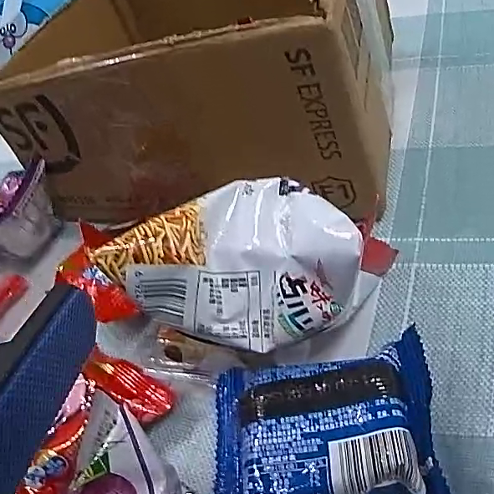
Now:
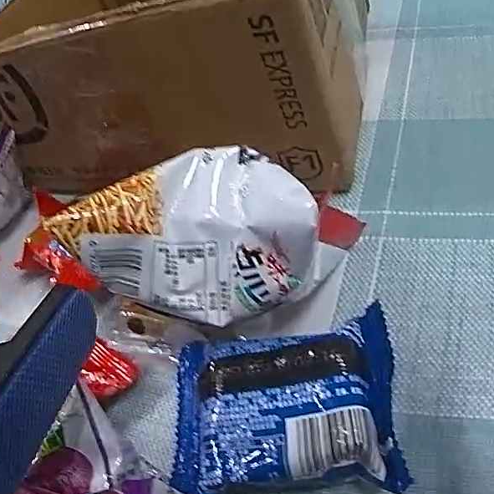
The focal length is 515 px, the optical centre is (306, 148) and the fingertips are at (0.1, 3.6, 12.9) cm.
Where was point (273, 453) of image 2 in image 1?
[316, 475]
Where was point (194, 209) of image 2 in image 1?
[238, 240]
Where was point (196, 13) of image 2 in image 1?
[233, 47]
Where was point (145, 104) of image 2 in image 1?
[180, 135]
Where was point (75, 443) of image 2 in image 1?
[120, 469]
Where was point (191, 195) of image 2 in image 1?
[234, 226]
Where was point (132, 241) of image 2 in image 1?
[177, 272]
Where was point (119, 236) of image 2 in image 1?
[164, 267]
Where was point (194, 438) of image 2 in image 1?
[235, 462]
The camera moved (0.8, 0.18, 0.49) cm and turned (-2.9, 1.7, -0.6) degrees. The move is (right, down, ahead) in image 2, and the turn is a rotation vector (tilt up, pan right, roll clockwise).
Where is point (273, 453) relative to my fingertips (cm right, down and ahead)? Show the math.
Match in image 1: (316, 475)
Lens distortion: too large to triangulate
Estimated depth ≈ 13.5 cm
Right of the camera ≈ -1.0 cm
Down from the camera ≈ 9.2 cm
Offset = (right, down, depth) - fingertips = (-1.0, 9.2, 13.5) - (0.1, 3.6, 12.9) = (-1.1, 5.6, 0.6) cm
Would closing now pinch that exact spot? no
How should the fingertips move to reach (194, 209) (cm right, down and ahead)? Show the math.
Match in image 1: (238, 240)
Lens distortion: small
Corrected for the turn = (238, 240) rotated by (2.9, -1.7, 0.6) degrees = (222, 213)
Parallax in x = 222 - 194 = 28 px
Pixels from centre = 222 - 306 = -84 px
Depth = (focal length · move right - pixels from centre · move ahead) / parallax = (515 · 0.8 - (-84) · 0.49) / 28 = (412 - (-41.16)) / 28 = 453.16 / 28 = 16.2 cm
Right of the camera = (x - centre x) · depth / focal length = (194 - 306) · 16.2 / 515 = -3.5 cm
Down from the camera = (y - centre y) · depth / focal length = (209 - 148) · 16.2 / 515 = 1.9 cm
Offset = (right, down, depth) - fingertips = (-3.5, 1.9, 16.2) - (0.1, 3.6, 12.9) = (-3.6, -1.7, 3.3) cm
Would closing now pinch that exact spot? no
